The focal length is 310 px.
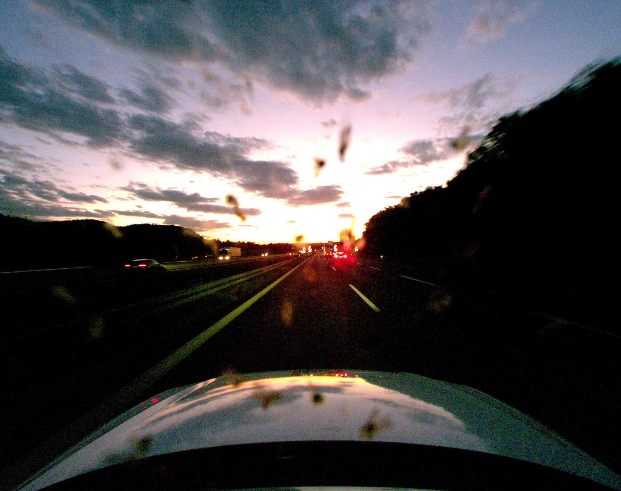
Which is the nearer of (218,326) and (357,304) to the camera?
(218,326)

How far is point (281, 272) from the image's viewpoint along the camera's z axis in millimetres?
23802

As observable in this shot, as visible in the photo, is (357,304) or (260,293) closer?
(357,304)

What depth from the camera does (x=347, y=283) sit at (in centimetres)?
1485

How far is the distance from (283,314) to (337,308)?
1.58 meters

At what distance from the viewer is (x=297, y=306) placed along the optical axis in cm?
879

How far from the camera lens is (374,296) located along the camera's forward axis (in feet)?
34.2

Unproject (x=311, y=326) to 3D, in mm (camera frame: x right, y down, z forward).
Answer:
(23, 1647, 6377)

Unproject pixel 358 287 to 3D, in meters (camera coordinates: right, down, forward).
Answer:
(2.06, 1.78, 13.37)

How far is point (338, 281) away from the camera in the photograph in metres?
16.4

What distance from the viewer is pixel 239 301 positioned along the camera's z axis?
997 cm

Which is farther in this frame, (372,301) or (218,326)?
(372,301)

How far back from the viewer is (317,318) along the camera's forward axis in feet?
23.5

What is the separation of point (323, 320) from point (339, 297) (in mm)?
3606

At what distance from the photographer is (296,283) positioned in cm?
1517

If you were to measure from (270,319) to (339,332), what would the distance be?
198cm

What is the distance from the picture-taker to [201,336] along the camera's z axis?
19.0 feet

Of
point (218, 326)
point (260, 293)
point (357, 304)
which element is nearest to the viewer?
point (218, 326)

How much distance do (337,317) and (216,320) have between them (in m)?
2.79

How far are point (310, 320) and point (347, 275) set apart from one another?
12.9 metres

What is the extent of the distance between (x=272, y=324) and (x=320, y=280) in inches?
393

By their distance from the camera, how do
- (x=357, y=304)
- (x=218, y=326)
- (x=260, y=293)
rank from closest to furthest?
(x=218, y=326) < (x=357, y=304) < (x=260, y=293)

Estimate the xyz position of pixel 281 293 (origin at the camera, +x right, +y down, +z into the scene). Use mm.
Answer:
(-1060, 1791, 11593)
